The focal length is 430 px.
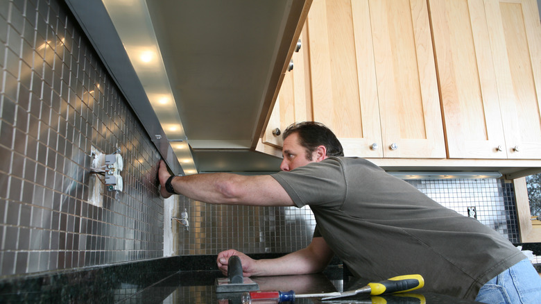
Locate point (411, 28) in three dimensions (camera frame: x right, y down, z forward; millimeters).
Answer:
(720, -628, 2188)

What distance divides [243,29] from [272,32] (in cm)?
6

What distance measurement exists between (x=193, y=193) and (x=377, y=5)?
5.05 ft

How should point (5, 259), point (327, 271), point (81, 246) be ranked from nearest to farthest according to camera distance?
point (5, 259), point (81, 246), point (327, 271)

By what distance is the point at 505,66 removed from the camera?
7.39 feet

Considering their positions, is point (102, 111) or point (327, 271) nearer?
point (102, 111)

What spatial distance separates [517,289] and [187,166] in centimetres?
116

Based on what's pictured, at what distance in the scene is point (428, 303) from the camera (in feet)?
2.22

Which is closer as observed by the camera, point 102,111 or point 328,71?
point 102,111

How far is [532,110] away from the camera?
224 centimetres

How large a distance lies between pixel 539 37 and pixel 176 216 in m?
2.19

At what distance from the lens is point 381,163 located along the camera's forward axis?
79.5 inches

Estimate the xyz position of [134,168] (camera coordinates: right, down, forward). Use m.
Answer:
(-0.37, 0.04, 1.16)

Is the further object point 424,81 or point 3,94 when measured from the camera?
point 424,81

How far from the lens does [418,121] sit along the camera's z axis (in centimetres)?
207

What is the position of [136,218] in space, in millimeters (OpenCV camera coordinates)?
(-373, 186, 1190)

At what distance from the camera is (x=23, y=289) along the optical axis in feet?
1.55

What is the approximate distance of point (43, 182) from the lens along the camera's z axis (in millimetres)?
593

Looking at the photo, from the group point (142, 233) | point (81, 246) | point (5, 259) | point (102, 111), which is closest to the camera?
point (5, 259)

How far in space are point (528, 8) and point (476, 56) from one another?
517 millimetres

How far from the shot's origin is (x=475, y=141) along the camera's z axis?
211 cm

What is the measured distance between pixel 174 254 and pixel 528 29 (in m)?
2.25

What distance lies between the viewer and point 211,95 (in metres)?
1.19
